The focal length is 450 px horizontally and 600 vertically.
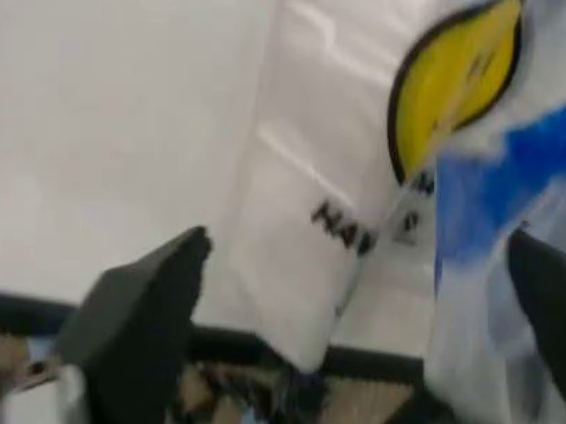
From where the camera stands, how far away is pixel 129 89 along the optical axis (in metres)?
0.33

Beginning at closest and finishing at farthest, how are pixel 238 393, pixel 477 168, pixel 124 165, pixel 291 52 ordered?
pixel 477 168
pixel 291 52
pixel 124 165
pixel 238 393

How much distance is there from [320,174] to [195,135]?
0.12 m

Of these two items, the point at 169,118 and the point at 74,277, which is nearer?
the point at 169,118

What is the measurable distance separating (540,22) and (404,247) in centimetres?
18.5

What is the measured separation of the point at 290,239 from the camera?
315 mm

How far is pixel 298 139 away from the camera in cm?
30.2

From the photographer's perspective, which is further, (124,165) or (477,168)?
(124,165)

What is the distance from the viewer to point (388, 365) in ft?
2.00

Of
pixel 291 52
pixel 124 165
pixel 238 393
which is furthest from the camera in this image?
pixel 238 393

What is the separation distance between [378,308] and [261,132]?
0.910 ft

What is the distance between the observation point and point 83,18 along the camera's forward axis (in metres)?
0.30

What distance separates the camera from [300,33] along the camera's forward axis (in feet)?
0.94

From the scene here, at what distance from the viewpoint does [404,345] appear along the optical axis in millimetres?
590

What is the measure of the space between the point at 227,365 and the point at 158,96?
0.30 m

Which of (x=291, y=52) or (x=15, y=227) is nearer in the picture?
(x=291, y=52)

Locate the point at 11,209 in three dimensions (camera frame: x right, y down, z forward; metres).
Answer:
(-0.223, -0.001, 0.386)

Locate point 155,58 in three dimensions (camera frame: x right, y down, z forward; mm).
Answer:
(-86, -79, 320)

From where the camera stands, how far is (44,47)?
309mm

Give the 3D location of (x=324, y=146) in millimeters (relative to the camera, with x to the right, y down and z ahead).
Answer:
(28, -32, 291)

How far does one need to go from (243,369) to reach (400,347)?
213 millimetres

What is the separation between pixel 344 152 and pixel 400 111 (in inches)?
1.62

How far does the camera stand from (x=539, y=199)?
0.519ft
